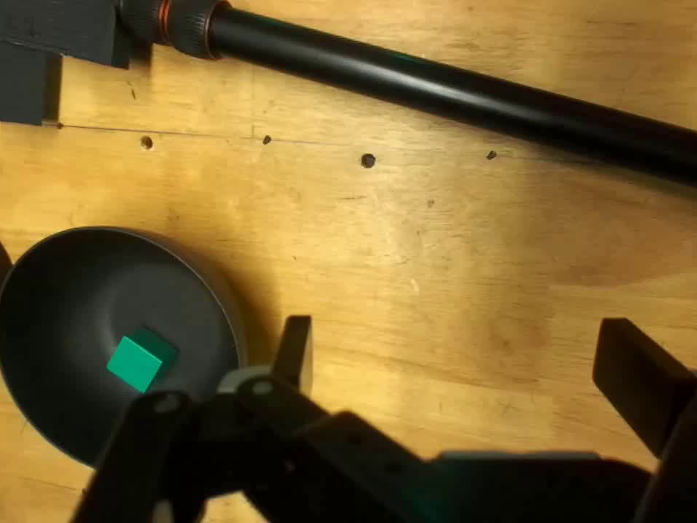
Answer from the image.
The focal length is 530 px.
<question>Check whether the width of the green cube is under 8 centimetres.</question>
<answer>yes</answer>
